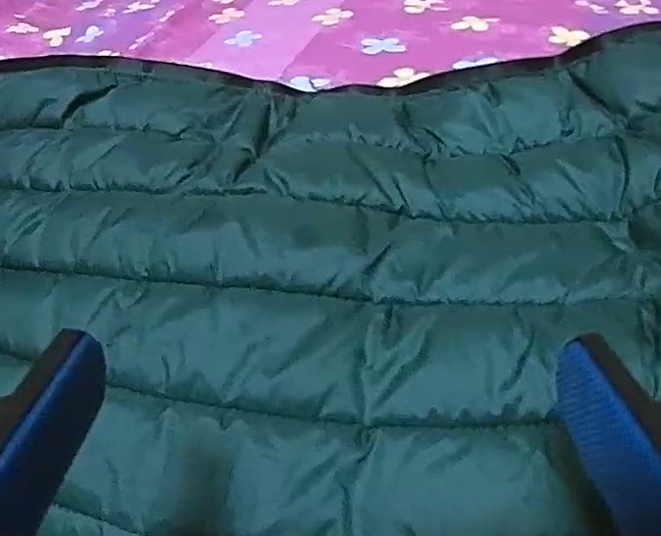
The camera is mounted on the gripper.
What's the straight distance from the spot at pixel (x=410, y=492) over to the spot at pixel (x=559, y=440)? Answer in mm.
43
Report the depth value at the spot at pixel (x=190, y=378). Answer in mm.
177
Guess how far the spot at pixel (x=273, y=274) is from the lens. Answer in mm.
195
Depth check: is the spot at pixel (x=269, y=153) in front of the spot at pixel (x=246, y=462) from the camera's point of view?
No.
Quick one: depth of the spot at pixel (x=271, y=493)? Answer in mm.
158
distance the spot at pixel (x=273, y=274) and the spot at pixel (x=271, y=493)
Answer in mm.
71
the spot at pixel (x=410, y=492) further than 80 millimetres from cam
Yes.
